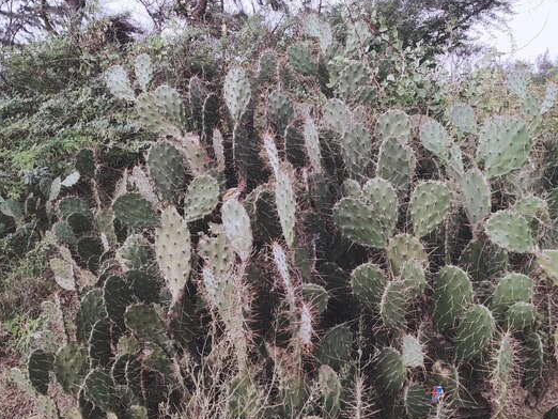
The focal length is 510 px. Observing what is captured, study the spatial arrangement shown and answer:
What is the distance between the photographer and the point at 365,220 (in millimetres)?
2235

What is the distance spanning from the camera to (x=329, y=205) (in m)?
2.61

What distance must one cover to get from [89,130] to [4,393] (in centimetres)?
233

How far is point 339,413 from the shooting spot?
1.96 meters

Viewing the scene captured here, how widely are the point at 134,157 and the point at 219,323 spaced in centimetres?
252

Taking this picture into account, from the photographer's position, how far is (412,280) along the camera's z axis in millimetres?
2066

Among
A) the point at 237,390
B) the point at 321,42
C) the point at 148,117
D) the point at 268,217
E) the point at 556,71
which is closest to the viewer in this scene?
the point at 237,390

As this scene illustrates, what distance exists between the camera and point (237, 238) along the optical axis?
2148mm

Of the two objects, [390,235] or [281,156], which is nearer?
[390,235]

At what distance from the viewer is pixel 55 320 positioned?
2723mm

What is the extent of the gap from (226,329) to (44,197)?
9.33 ft

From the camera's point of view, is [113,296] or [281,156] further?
[281,156]

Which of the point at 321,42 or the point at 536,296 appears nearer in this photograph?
the point at 536,296

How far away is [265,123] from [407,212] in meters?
1.13

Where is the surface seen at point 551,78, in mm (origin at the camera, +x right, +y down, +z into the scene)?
(2514, -1210, 4617)

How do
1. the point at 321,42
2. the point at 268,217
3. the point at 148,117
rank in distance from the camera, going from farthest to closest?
the point at 321,42 > the point at 148,117 > the point at 268,217

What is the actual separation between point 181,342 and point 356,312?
828mm

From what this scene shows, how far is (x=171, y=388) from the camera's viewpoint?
2.28 metres

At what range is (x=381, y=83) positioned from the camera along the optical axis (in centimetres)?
402

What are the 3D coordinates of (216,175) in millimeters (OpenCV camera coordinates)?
(-330, -178, 2701)

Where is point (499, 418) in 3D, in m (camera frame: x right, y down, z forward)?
(0.84, 0.79, 1.89)

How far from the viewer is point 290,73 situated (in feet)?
15.2

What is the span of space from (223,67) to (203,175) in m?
3.25
